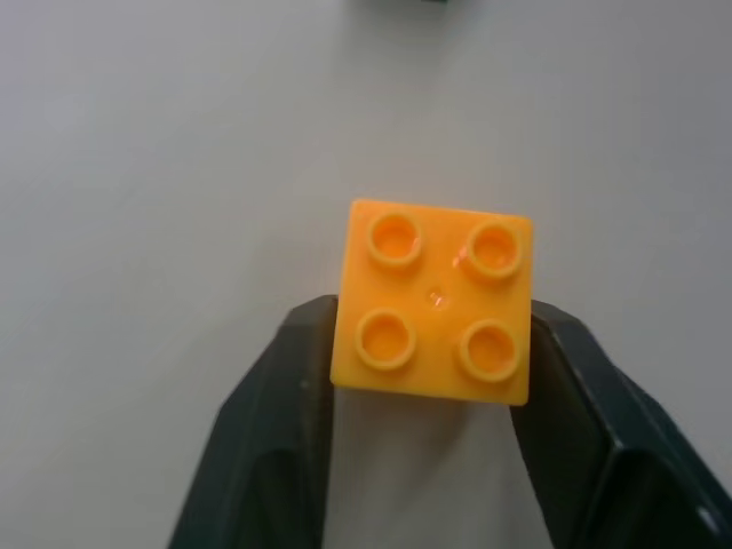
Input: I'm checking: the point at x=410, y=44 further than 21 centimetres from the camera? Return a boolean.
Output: false
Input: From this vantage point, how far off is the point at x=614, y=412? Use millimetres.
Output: about 62 millimetres
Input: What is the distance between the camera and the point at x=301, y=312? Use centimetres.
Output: about 8.9 centimetres
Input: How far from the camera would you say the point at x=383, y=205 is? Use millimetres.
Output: about 83 millimetres
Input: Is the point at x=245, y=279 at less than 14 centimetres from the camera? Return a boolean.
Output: true
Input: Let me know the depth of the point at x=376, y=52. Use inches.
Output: about 4.7 inches
